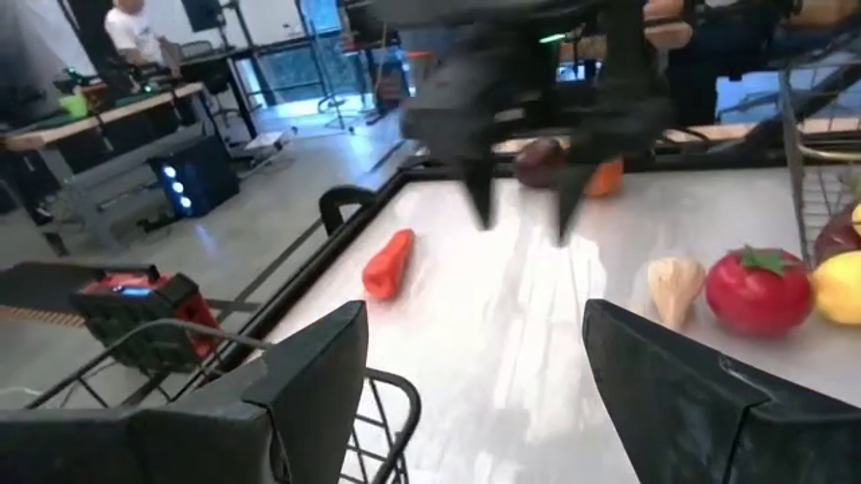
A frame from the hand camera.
<question>Would lifting the yellow lemon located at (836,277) straight up in the picture leave it on the right side of the image?</question>
<answer>Yes.</answer>
<question>Should a person facing the camera turn right to look at the yellow lemon?</question>
<answer>No.</answer>
<question>Answer true or false: in the wrist camera view, the gripper is to the left of the round red toy fruit located at (758,284).</question>
<answer>True.</answer>
<question>Should the camera swing right or left to carry the round red toy fruit located at (758,284) away from the centre of the view?</question>
<answer>Left.</answer>
